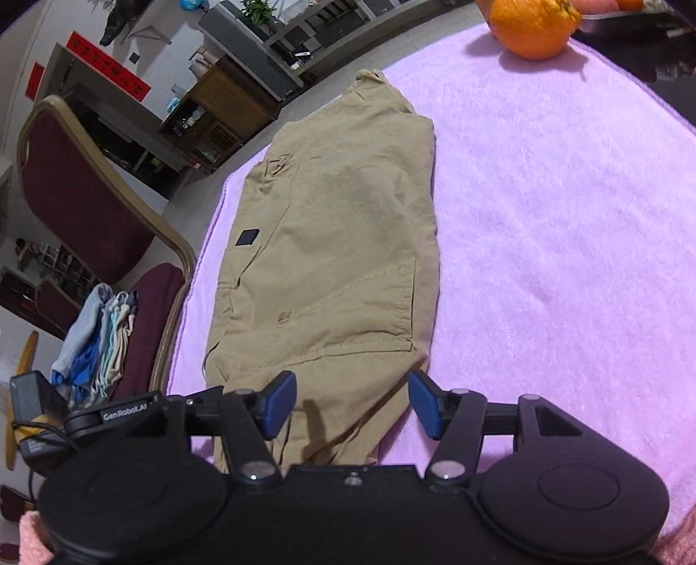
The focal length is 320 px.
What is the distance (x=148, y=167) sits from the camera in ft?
11.417

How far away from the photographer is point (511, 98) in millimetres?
251

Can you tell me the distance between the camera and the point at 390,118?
0.325 metres

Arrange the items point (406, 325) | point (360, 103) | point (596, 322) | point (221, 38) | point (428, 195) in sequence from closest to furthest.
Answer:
point (596, 322), point (406, 325), point (428, 195), point (360, 103), point (221, 38)

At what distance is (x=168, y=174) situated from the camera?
3.591 meters

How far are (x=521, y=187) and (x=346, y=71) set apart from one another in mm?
1963

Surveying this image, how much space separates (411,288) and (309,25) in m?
2.280

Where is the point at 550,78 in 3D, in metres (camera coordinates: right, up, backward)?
(0.202, 0.229, -0.228)

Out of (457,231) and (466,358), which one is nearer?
(466,358)

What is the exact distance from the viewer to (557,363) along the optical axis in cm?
14.9

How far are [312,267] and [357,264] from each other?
50 mm

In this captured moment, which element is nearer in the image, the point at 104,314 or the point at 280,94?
the point at 104,314

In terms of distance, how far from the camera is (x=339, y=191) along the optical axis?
0.294 meters

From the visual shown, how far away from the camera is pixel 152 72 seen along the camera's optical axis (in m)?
1.710

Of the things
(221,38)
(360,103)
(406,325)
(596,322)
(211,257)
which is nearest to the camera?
(596,322)

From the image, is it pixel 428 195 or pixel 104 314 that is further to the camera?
pixel 104 314

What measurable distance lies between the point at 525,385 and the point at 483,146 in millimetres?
204

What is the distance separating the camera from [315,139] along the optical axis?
429 millimetres

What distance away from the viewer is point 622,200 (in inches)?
5.95

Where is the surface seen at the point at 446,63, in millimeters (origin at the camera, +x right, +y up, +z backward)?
(128, 333, -352)

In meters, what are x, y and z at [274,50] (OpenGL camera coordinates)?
(-0.539, 1.658, -1.624)

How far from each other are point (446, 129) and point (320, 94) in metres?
1.775

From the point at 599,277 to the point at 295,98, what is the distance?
2.362 m
